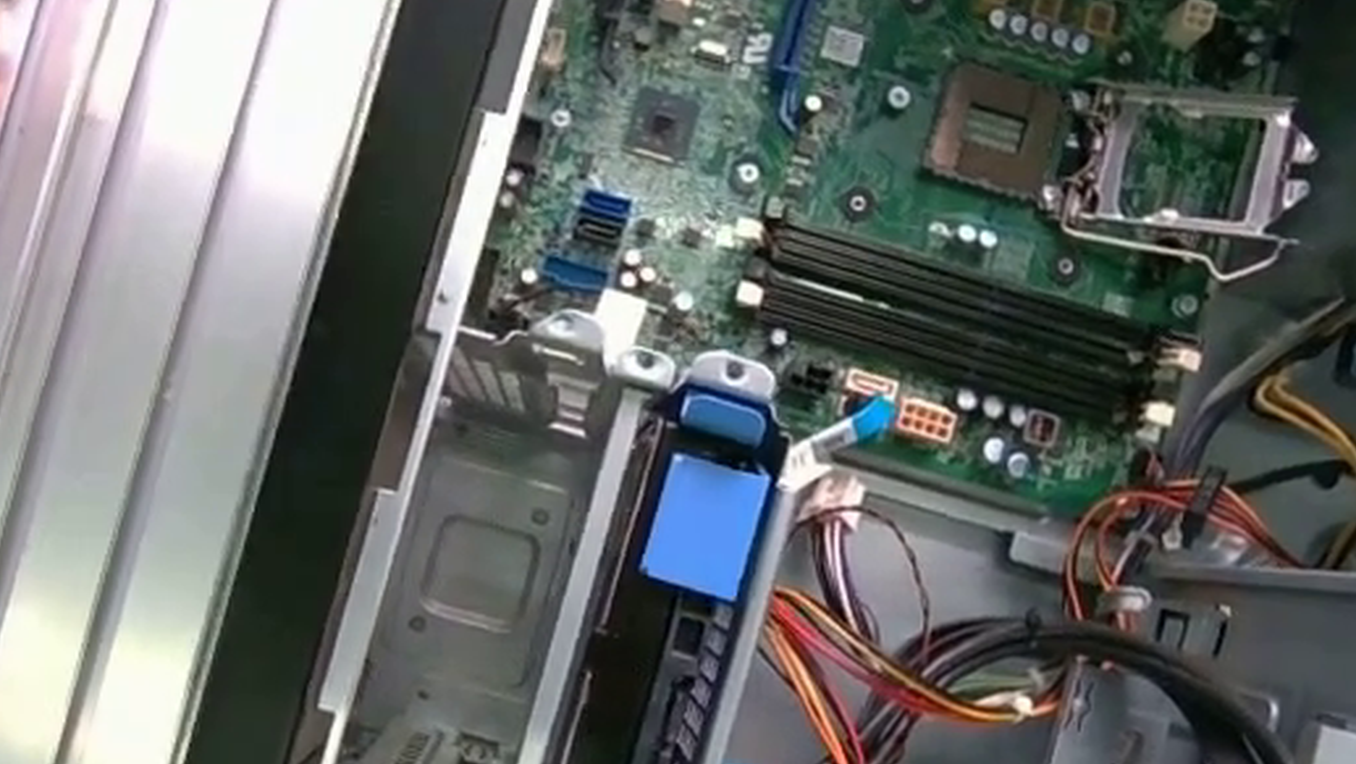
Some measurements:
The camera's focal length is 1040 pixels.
To grasp the small chip near x=664, y=119, the gripper must open about 21 mm.
The small chip near x=664, y=119 appears at a camera distance of 352 mm.
